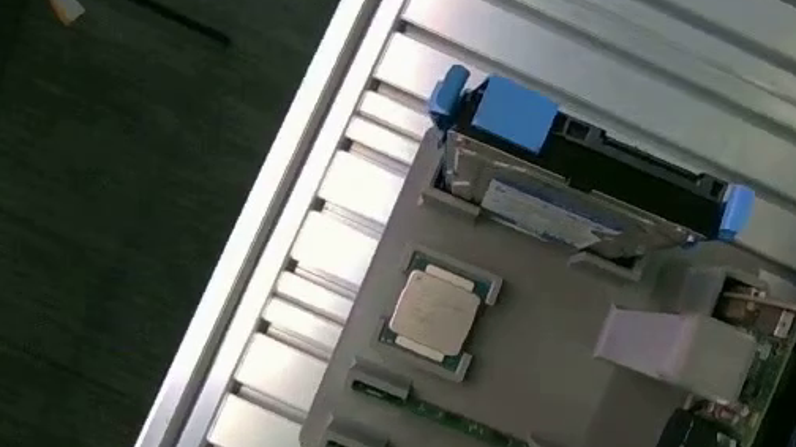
[request] Let's figure out how wide the square silver processor chip located at (438, 307) is.
[reply] 1.7 inches
